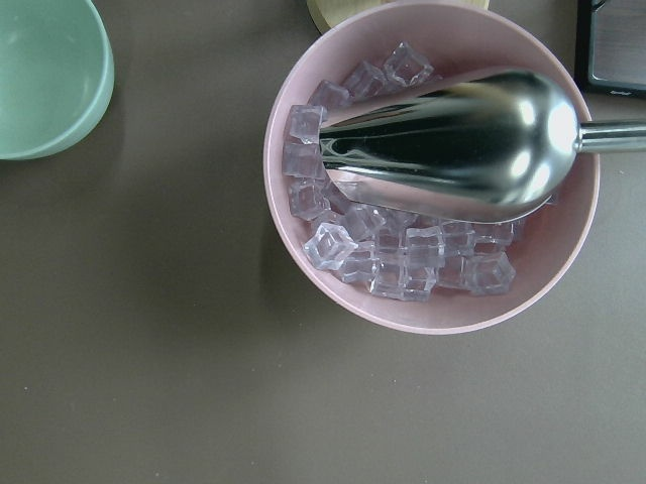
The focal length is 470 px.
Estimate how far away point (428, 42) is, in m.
0.306
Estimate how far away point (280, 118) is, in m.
0.275
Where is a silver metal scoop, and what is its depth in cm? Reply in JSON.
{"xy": [476, 146], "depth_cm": 25.7}
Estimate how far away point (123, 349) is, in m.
0.346
